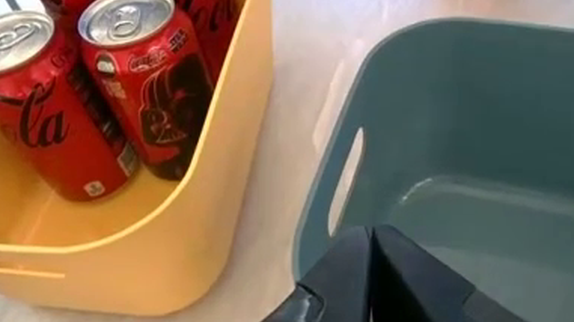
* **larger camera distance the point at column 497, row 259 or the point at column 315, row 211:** point at column 497, row 259
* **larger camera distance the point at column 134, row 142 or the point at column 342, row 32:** point at column 342, row 32
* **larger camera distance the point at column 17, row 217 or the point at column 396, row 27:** point at column 396, row 27
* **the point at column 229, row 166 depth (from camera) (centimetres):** 27.7
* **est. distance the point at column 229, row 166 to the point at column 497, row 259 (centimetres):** 17.0
